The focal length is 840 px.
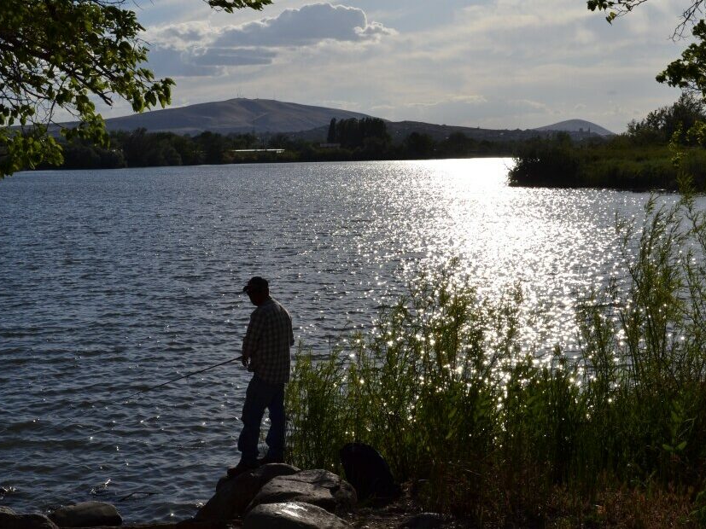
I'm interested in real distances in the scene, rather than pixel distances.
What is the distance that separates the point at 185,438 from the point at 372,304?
1380 centimetres

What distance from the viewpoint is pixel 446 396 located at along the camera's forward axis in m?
9.76

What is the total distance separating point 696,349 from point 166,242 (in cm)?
4158

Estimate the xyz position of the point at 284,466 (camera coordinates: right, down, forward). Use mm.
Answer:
(-852, 2516, 10452)

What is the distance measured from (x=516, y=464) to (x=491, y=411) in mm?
1625

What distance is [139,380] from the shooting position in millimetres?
19656

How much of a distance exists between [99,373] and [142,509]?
8.27m

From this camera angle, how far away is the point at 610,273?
34.6 metres

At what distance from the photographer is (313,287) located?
3235 centimetres

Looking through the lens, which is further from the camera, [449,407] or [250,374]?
[250,374]

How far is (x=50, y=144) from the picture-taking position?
10.3m

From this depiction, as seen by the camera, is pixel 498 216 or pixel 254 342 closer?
pixel 254 342

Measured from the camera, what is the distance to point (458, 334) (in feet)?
36.2

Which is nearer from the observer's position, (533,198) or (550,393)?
(550,393)

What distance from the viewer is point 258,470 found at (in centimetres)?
1057

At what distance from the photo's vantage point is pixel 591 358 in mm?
11326

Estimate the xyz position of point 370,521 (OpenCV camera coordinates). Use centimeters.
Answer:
(18, 269, 877)

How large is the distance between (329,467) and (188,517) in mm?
2385

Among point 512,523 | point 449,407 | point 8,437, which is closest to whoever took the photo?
point 512,523

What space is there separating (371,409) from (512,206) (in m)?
64.5

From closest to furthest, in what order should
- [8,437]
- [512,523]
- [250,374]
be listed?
[512,523]
[8,437]
[250,374]

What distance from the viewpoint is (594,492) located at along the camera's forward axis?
8629 millimetres

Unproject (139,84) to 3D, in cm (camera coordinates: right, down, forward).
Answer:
(-252, -213, 986)
